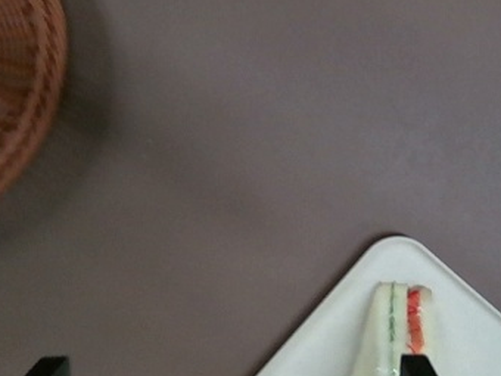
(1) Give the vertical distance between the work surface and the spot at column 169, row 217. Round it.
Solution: The spot at column 169, row 217 is 0 cm above the work surface.
